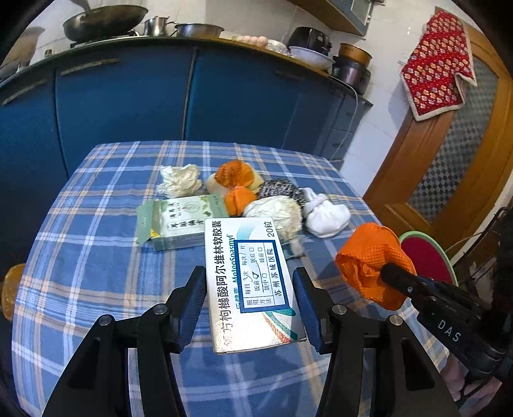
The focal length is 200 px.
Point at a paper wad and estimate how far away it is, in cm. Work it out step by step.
Position in the image: (180, 180)
Opposite edges: (177, 166), (180, 197)
Apparent size = √((180 − 177)² + (197 − 166)²) = 31 px
Real size ≈ 3.5 cm
Distance = focal length × real size ÷ apparent size = 200 × 3.5 ÷ 31 = 22.6 cm
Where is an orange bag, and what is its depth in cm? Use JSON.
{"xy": [236, 186], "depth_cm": 24.7}
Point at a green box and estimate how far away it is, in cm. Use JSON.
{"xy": [180, 225], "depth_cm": 19.0}
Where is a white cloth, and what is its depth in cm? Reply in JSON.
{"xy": [324, 215], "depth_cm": 25.1}
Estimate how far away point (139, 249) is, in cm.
18.5
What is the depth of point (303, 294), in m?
0.09
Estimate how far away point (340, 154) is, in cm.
129.4
